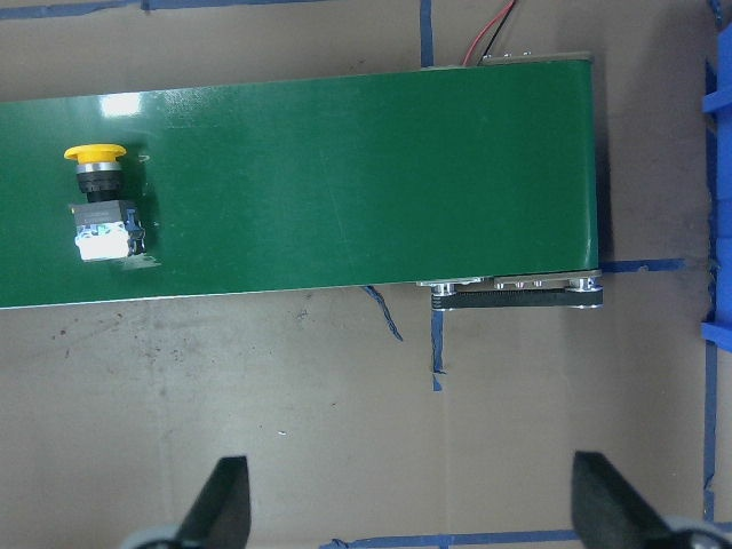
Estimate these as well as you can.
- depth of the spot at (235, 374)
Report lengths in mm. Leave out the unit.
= 473
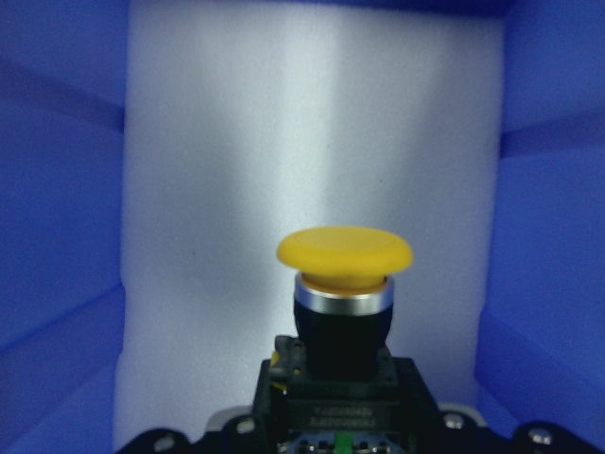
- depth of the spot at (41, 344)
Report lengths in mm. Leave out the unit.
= 149
